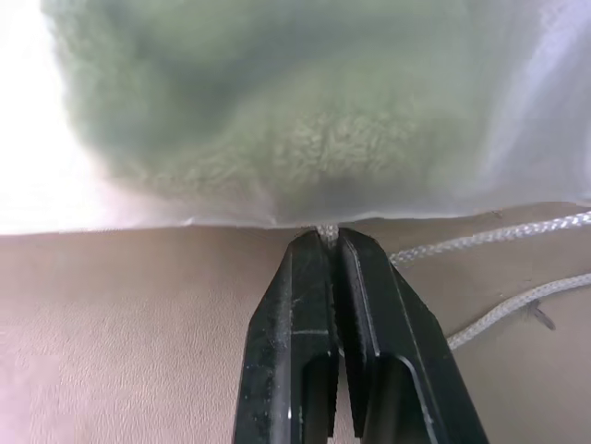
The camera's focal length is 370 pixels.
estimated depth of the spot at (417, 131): 75 millimetres
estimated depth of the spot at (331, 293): 68 millimetres
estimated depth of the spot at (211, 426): 91 millimetres
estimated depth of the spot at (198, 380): 96 millimetres
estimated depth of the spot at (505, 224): 107 millimetres
